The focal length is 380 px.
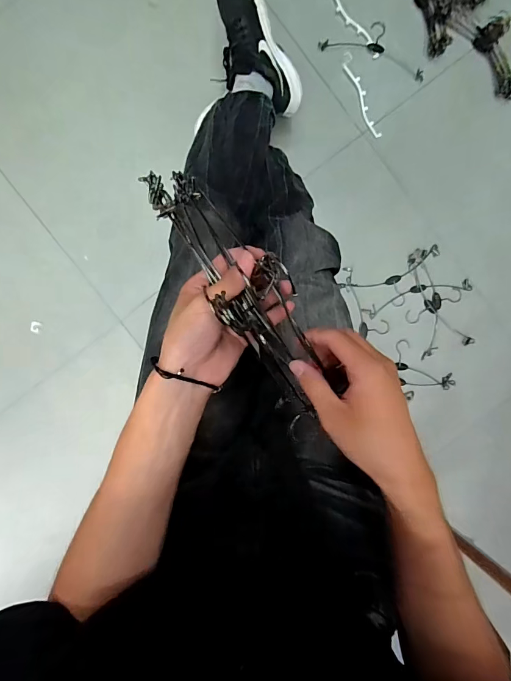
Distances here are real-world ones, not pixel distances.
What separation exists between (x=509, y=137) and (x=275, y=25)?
25.50 inches

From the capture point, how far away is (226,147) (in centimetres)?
69.6

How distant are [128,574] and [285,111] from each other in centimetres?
89.7

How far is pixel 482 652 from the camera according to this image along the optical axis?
331 millimetres

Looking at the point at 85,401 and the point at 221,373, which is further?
the point at 85,401

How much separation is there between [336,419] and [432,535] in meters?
0.124

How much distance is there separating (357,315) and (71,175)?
789mm

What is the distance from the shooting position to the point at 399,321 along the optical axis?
38.05 inches

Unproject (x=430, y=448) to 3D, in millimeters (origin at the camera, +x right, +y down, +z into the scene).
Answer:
(471, 289, 1016)

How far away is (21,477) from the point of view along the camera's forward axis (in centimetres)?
93.0

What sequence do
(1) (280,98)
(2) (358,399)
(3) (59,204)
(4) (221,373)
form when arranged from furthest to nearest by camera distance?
(3) (59,204)
(1) (280,98)
(4) (221,373)
(2) (358,399)

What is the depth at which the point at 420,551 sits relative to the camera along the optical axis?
320 mm

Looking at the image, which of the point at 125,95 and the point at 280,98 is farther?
the point at 125,95

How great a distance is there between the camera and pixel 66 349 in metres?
0.956

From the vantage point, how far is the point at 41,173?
0.917 meters

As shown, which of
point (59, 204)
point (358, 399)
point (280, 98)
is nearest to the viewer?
point (358, 399)

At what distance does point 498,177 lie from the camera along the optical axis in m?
0.987

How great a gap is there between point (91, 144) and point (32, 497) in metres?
0.890

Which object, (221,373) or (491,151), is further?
(491,151)

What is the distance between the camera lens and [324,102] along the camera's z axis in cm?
93.3

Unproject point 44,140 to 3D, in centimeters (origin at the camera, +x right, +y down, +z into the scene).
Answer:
(-52.1, -49.4, 93.4)

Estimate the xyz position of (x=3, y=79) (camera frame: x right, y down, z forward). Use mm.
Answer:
(-630, -655, 948)

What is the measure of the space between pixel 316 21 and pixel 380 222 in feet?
1.717
